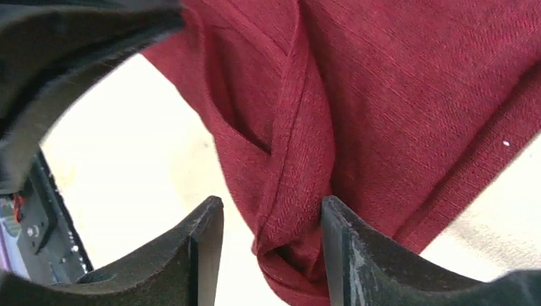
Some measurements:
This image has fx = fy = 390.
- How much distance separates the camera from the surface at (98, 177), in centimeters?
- The camera sees the surface at (98, 177) at a depth of 35.2 cm.
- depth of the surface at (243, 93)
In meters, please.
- The depth of the surface at (243, 93) is 0.215 m.
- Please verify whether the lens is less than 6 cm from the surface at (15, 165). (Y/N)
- N
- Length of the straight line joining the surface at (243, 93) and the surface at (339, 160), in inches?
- The estimated distance from the surface at (339, 160) to the surface at (243, 93) is 2.6 in.
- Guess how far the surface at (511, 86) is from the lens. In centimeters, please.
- Along the camera's viewing axis, the surface at (511, 86) is 14.0 cm out.
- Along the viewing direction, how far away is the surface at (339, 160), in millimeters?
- Looking through the camera, the surface at (339, 160) is about 186 mm away.
